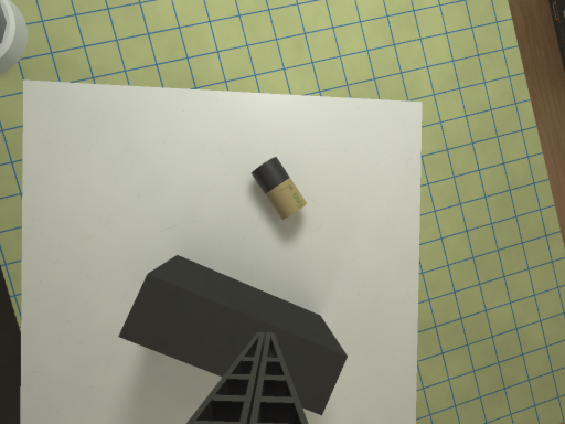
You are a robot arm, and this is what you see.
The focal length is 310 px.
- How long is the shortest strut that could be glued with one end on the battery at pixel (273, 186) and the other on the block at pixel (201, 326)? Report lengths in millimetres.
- 82 mm.
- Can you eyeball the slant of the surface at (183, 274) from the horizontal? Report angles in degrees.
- 90 deg.
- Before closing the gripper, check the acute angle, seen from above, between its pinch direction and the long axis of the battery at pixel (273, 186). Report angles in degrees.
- 56 deg.
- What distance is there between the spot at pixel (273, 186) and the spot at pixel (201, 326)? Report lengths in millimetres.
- 150 mm.
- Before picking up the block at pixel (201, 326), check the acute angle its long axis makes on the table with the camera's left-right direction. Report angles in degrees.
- 24 deg.
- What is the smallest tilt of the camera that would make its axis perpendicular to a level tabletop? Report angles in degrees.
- 6 deg.
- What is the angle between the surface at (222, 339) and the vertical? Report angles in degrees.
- 90 deg.
